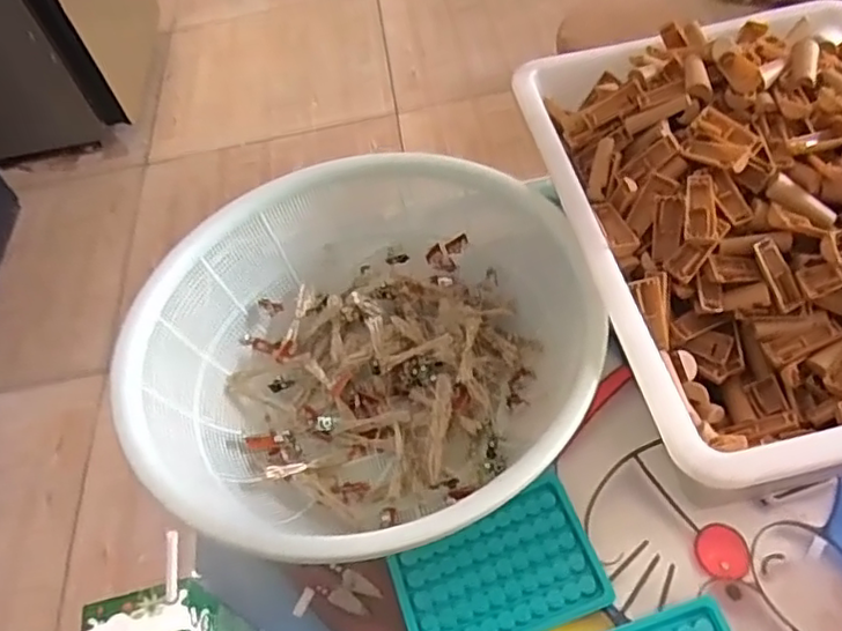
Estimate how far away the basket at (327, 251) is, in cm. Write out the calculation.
Opposite edges: (110, 360), (605, 357)
Real size ≈ 36.3 cm
Size in the image = √((605 − 110)² + (360 − 357)²) = 495 px
Focal length ≈ 710 px
Depth = focal length × real size ÷ size in the image = 710 × 36.3 ÷ 495 = 52.1 cm
